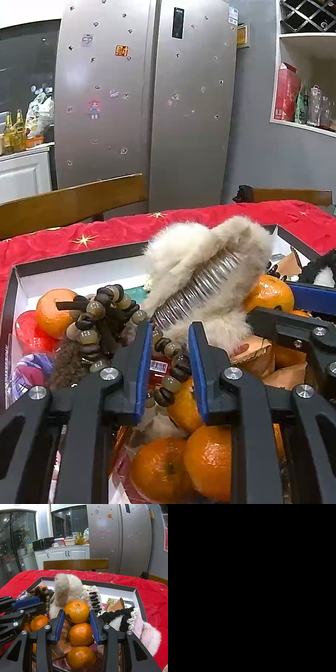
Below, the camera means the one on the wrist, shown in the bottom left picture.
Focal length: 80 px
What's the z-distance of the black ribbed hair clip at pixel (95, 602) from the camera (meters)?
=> 0.13 metres
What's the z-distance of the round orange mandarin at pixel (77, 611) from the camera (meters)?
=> 0.11 metres
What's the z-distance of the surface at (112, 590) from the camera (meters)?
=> 0.21 metres
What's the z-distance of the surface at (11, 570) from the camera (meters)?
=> 1.10 metres
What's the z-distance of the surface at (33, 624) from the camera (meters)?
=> 0.11 metres
